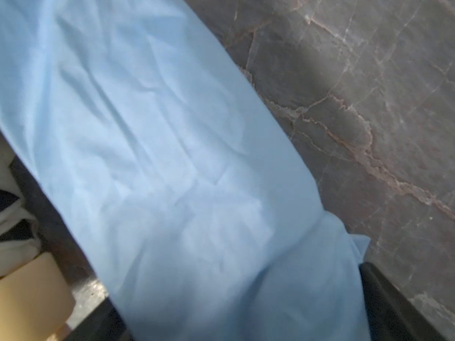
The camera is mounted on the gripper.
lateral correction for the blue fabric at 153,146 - left
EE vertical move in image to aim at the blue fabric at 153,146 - up
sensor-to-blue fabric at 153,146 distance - 5.9cm
